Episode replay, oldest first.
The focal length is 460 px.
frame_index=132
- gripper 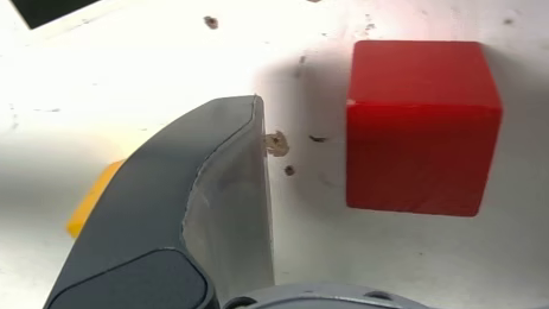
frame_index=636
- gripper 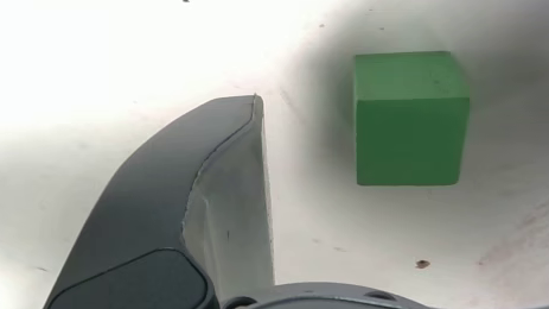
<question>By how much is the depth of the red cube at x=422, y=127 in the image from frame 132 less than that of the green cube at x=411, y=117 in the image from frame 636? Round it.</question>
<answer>4cm.</answer>
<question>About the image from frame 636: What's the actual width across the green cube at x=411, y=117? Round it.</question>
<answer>4cm.</answer>
